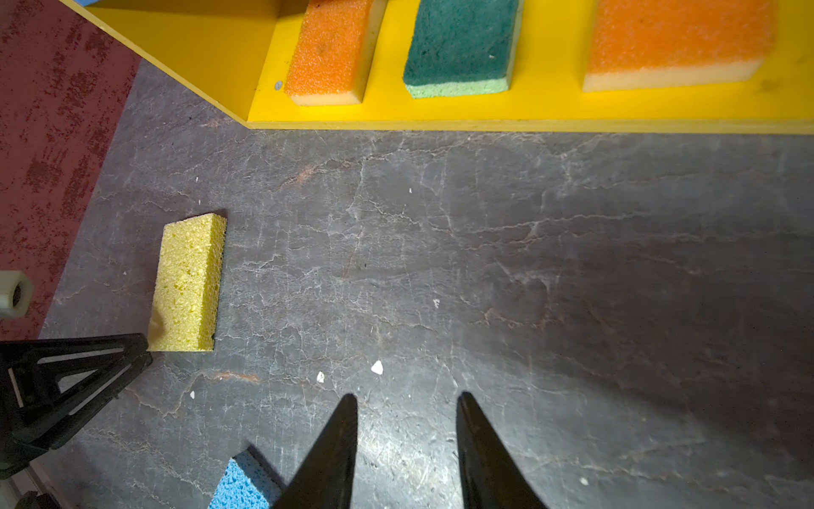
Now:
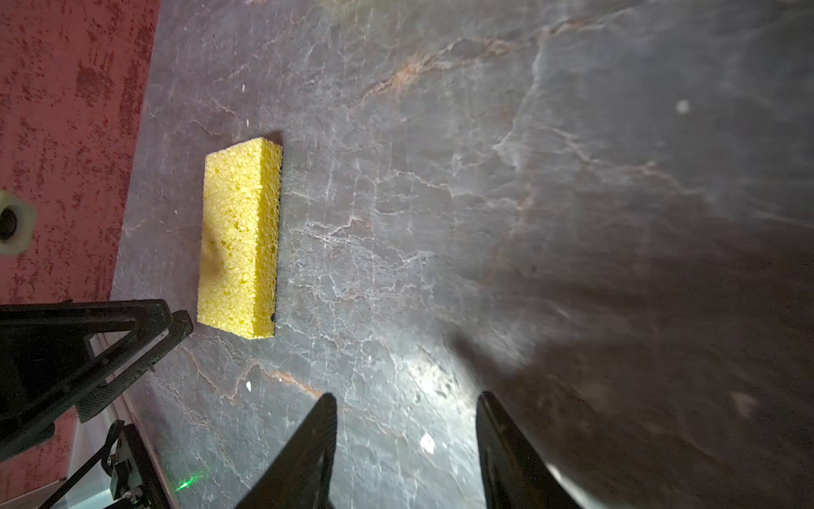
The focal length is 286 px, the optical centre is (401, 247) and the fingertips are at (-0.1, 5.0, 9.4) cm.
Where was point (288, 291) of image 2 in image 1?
[229, 312]
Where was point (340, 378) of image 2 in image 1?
[266, 359]
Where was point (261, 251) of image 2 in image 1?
[207, 288]
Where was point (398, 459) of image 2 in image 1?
[304, 396]
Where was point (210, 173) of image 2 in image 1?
[167, 237]
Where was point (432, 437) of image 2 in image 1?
[323, 372]
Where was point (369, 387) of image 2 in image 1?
[285, 357]
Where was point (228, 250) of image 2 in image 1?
[180, 290]
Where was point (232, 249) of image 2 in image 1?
[183, 289]
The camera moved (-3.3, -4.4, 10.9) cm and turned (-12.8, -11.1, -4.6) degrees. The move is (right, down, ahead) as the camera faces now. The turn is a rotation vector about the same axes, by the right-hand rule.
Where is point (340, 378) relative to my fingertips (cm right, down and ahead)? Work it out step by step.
Same point in image 1: (266, 359)
Lens distortion: small
Corrected for the turn = (266, 359) rotated by (12.8, 11.1, 4.6) degrees = (329, 278)
Disparity in y = 278 − 378 = -100 px
Pixels from centre = 278 − 247 = 31 px
Depth = (focal length × move down − pixels from centre × move ahead) / disparity = (286 × (-4.4) − 31 × 10.9) / (-100) = (-1258.4 − 337.9) / (-100) = -1596.3 / (-100) = 16.0 cm
Right of the camera ≈ -3.4 cm
Down from the camera ≈ 6.8 cm
From the fingertips = (right, down, depth) − fingertips = (-3.4, 6.8, 16.0) − (-0.1, 5.0, 9.4) = (-3.3, 1.8, 6.6) cm
Is that point where the fingertips would close? no
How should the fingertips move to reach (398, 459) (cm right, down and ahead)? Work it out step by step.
Same point in image 1: (304, 396)
Lens distortion: small
Corrected for the turn = (304, 396) rotated by (12.8, 11.1, 4.6) degrees = (360, 312)
Disparity in y = 312 − 459 = -147 px
Pixels from centre = 312 − 247 = 65 px
Depth = (focal length × move down − pixels from centre × move ahead) / disparity = (286 × (-4.4) − 65 × 10.9) / (-147) = (-1258.4 − 708.5) / (-147) = -1966.9 / (-147) = 13.4 cm
Right of the camera ≈ -0.1 cm
Down from the camera ≈ 9.3 cm
From the fingertips = (right, down, depth) − fingertips = (-0.1, 9.3, 13.4) − (-0.1, 5.0, 9.4) = (0.0, 4.3, 4.0) cm
Is that point where the fingertips would close? no
